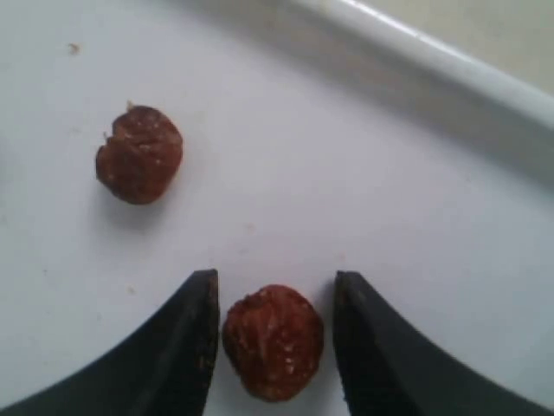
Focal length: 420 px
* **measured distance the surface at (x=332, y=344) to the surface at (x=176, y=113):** 7.8 cm
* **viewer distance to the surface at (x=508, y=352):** 12.1 cm
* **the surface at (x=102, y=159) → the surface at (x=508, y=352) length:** 12.2 cm
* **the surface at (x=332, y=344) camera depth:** 12.0 cm
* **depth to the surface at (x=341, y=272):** 11.6 cm
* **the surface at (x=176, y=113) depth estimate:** 11.8 cm
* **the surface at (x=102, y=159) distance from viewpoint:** 10.6 cm
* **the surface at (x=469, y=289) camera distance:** 11.9 cm
